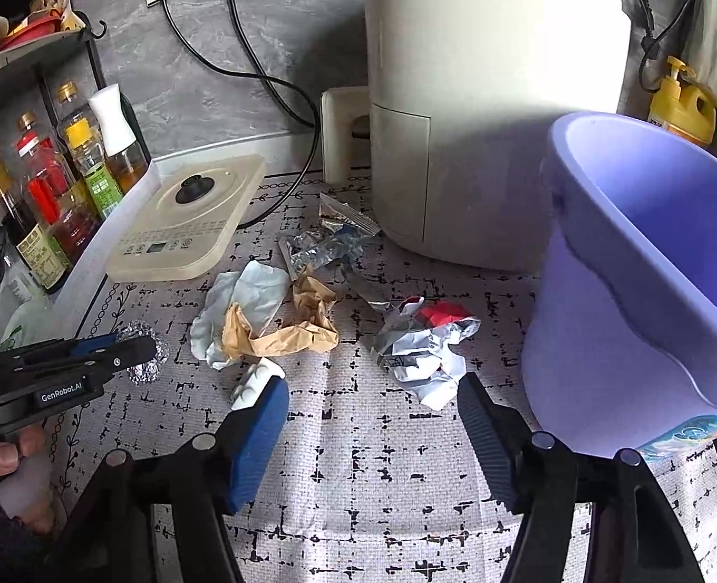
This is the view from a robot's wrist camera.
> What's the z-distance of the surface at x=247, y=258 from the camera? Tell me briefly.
Estimated at 31.1 cm.
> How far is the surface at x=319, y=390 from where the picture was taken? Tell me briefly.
Depth: 21.5 cm.
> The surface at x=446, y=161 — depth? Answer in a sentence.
The camera is 20.4 cm from the surface at x=446, y=161.
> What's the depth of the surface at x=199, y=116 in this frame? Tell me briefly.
Roughly 38.0 cm from the viewpoint.
